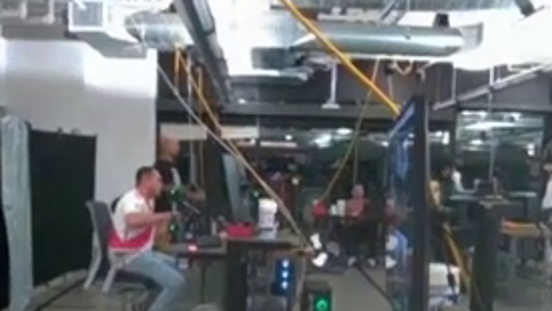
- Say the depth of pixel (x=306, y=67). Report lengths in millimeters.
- It's roughly 5927 millimeters from the lens.
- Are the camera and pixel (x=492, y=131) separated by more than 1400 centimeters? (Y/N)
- N.
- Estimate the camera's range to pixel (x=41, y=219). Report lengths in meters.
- Around 5.675 meters.
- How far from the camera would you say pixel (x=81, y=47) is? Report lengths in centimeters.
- I'd say 591.3 centimeters.
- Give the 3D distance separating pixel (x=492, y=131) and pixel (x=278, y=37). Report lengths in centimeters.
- It comes to 209.4 centimeters.
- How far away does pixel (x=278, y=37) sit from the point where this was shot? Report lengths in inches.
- The depth is 230.4 inches.
